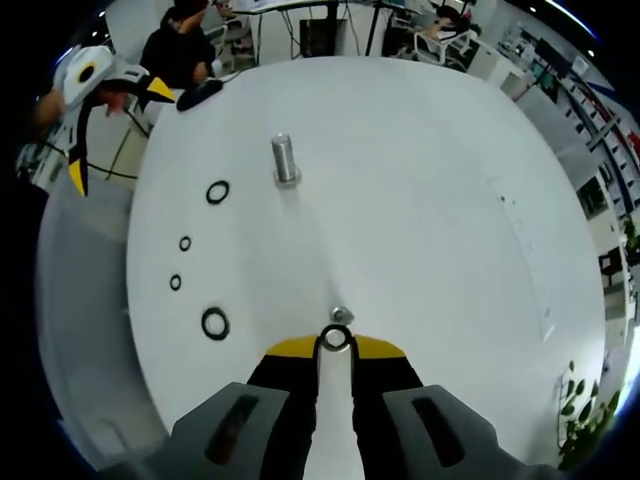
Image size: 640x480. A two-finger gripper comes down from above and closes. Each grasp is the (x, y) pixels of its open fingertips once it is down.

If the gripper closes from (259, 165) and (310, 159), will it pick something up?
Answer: Yes

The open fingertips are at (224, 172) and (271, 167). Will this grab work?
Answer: No

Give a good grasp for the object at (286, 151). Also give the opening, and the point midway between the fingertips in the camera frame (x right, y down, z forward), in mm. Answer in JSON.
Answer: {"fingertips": [[268, 160], [300, 161]], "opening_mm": 35, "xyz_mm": [-46, -88, 208]}

